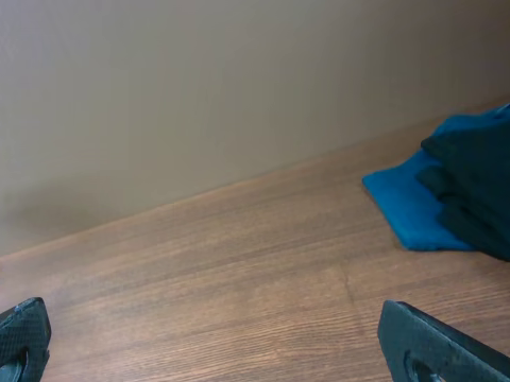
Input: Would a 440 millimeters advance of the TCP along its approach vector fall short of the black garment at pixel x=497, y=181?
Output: no
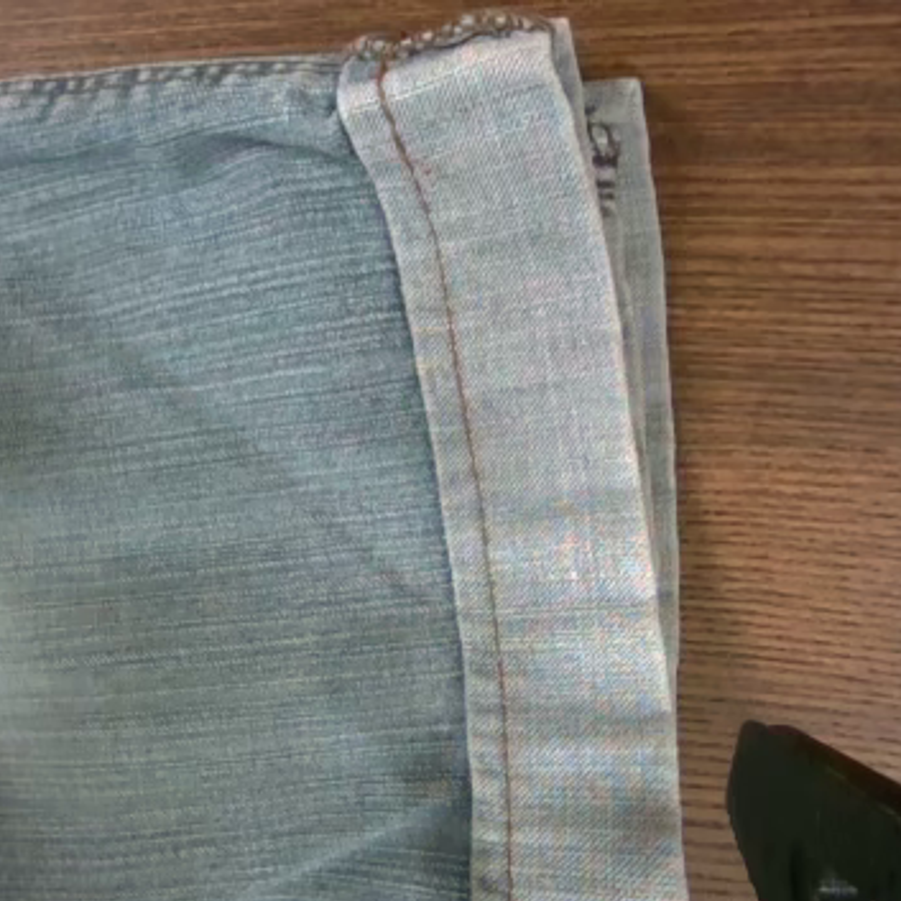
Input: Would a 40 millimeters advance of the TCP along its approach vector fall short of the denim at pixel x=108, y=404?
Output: yes
